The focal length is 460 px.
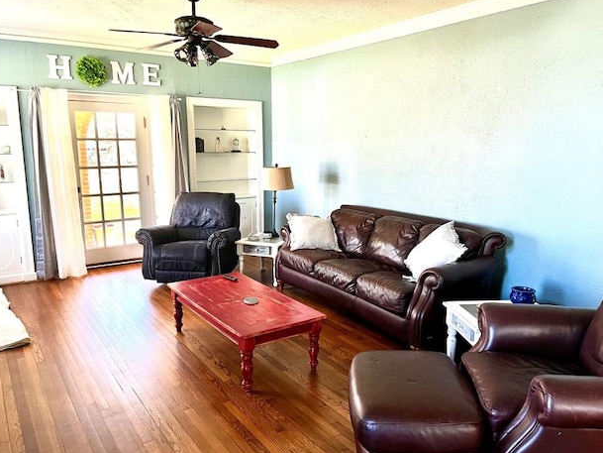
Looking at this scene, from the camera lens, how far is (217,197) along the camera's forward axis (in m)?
5.32

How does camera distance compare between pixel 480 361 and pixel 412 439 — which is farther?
pixel 480 361

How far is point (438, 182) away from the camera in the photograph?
4286mm

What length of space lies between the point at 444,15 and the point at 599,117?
1.64m

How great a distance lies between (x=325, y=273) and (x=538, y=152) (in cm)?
197

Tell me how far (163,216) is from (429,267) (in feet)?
11.8

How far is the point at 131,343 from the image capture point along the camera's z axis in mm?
3559

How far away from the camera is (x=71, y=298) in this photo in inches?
180

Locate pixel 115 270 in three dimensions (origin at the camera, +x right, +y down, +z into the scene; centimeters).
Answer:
(-227, 53, 560)

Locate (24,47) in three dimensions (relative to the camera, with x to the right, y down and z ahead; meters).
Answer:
(-2.90, -1.87, 4.80)

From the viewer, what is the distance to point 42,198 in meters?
5.02

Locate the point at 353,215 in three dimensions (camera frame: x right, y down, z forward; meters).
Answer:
(0.55, -0.11, 4.79)

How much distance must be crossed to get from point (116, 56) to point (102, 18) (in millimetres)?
1139

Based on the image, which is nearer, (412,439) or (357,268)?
(412,439)

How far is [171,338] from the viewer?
3.65 meters

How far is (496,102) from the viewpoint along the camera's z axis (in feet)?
12.2

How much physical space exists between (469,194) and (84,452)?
339cm

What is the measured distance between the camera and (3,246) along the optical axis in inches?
195

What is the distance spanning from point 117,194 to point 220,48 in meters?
2.89

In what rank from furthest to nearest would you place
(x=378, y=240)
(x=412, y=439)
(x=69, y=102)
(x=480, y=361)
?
(x=69, y=102) > (x=378, y=240) > (x=480, y=361) > (x=412, y=439)

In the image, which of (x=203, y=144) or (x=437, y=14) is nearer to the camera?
(x=437, y=14)

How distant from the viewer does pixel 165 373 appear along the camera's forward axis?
3.11 metres

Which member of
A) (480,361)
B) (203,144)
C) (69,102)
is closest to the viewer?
(480,361)
